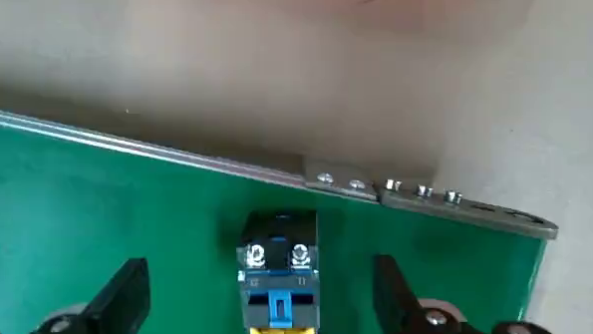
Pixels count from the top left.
TCP correction for the green tray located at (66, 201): Left by 9.5 cm; up by 1.6 cm
the green tray ahead of fingertips along the approach axis: 2.7 cm
